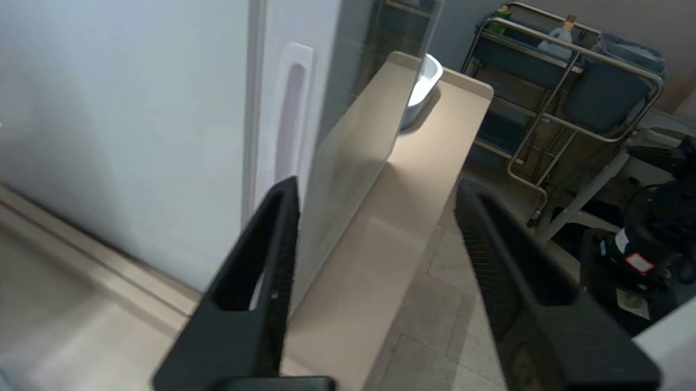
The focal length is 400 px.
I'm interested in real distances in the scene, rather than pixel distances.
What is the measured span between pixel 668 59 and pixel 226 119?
6.974 feet

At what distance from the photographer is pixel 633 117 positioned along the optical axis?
5.188 ft

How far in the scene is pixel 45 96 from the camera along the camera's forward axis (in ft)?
1.075

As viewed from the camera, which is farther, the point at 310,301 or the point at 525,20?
the point at 525,20

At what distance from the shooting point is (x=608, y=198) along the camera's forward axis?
1.770 m

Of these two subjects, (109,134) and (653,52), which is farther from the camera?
(653,52)

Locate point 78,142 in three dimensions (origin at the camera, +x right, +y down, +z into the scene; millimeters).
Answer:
(-237, -47, 348)

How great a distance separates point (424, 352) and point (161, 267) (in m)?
1.253

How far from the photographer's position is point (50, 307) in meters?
0.403

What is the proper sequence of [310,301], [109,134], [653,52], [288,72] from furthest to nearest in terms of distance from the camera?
1. [653,52]
2. [310,301]
3. [109,134]
4. [288,72]

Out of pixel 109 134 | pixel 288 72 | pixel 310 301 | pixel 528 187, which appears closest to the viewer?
pixel 288 72

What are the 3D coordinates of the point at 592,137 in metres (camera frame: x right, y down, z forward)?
(1.042, -0.247, 1.703)

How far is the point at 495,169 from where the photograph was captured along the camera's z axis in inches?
87.48

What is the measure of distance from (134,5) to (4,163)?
0.326 metres

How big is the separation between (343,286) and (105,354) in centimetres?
26.0

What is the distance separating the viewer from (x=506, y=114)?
192.1 cm

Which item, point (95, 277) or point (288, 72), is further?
point (95, 277)

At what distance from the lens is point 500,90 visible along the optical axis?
6.131ft

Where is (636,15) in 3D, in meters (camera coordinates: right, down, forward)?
(1.267, -0.791, 1.766)

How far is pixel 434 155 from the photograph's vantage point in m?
0.756

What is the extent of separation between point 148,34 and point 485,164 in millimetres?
2180

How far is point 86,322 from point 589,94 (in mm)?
1805

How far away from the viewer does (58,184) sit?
410 millimetres
